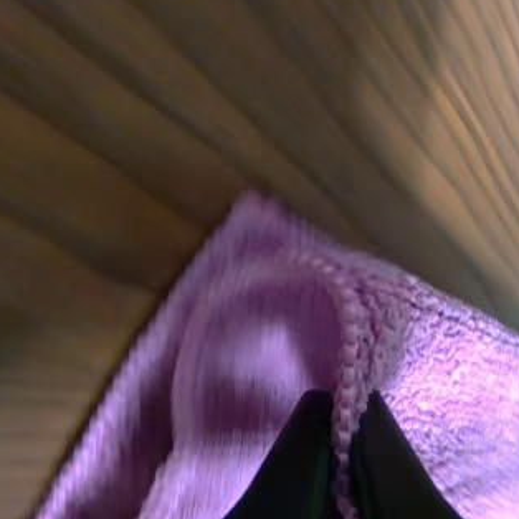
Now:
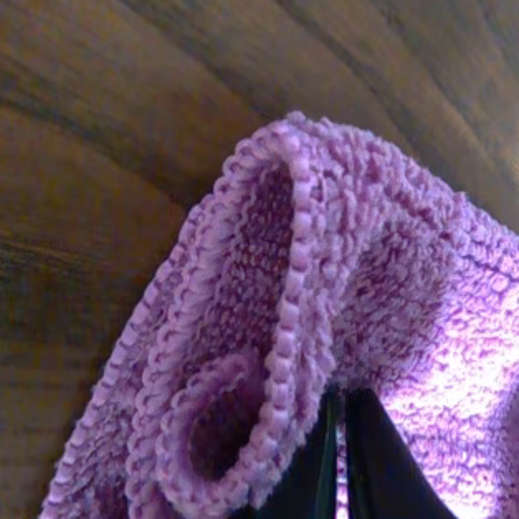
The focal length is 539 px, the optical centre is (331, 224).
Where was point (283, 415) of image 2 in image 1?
moved
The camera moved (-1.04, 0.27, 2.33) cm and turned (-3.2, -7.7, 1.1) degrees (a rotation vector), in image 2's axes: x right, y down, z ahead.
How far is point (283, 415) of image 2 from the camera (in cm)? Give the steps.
Match in image 1: it moved, so can't triangulate
Depth by eye ~ 6.7 cm
